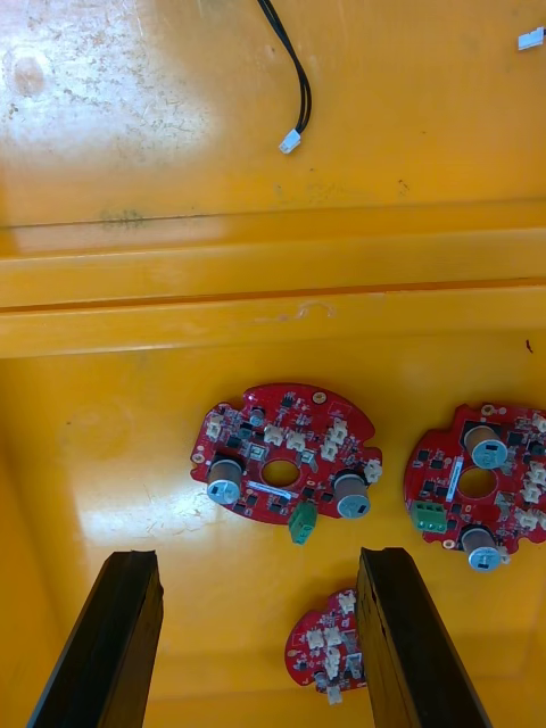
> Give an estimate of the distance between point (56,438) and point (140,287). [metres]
0.128 m
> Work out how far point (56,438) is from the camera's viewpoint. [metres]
0.226 m
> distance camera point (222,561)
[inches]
10.2 in
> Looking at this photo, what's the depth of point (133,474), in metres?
0.235 m
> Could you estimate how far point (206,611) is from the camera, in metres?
0.272 m
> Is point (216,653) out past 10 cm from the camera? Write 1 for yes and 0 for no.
1
